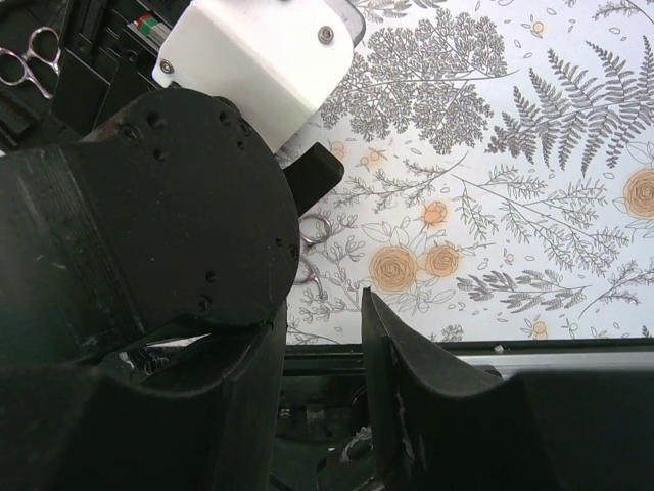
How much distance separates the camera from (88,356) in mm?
68

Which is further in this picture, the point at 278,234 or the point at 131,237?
the point at 278,234

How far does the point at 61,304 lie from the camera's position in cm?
6.6

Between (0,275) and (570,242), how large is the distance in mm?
366

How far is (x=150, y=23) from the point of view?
16.8cm

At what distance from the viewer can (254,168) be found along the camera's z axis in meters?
0.104

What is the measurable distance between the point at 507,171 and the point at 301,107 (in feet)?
0.759

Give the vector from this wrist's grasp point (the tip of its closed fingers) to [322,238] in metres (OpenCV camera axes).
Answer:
(-0.003, -0.028, 0.180)

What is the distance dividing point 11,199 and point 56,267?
0.040ft

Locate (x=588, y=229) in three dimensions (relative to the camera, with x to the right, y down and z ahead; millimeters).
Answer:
(214, -17, 327)

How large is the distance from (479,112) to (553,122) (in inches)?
2.33

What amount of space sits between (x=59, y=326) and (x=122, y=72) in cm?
14.2

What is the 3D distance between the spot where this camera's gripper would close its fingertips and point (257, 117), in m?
0.076

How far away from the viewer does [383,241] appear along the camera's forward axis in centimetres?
33.0

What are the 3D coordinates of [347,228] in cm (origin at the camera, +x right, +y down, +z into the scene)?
(1.7, -1.7, 32.8)

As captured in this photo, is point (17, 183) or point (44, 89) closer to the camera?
point (17, 183)

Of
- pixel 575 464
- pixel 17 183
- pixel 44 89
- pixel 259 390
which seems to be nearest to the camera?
pixel 575 464

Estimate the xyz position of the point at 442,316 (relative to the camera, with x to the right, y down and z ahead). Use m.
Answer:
(0.098, 0.056, 0.339)

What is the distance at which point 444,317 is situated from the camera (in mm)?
339

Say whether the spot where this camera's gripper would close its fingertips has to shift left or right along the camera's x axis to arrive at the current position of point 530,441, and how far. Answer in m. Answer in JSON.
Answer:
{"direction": "right", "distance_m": 0.018}

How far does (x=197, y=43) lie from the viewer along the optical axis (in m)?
0.141

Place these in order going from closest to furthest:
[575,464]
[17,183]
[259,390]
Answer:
[575,464]
[17,183]
[259,390]

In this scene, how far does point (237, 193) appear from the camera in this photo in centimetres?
9.7

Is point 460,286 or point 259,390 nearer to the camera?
point 259,390

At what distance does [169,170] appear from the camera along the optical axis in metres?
0.081

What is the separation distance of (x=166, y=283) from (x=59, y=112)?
0.199m

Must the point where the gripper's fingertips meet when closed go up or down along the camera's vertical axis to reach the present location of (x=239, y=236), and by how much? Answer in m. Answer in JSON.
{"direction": "up", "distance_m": 0.022}
